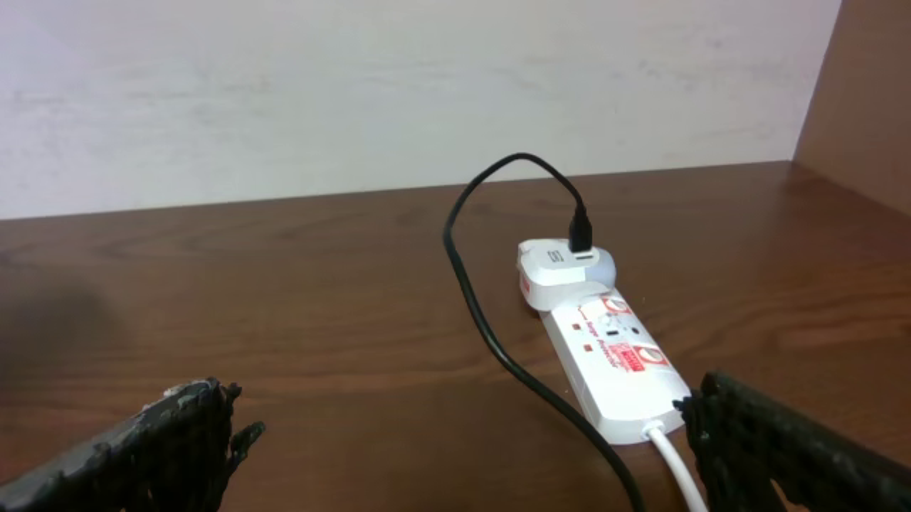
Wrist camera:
In this image, the depth of the socket at (611,356) is roughly 29.5 cm.
Along the tool axis, the white adapter at (562,270) sits beyond the tool tip by 23.1 cm.
Taken left-right from the claw, the socket at (611,356) is located 10.1 cm right.
The left/right gap between the gripper fingers and the white adapter at (562,270) measures 8.0 cm right.
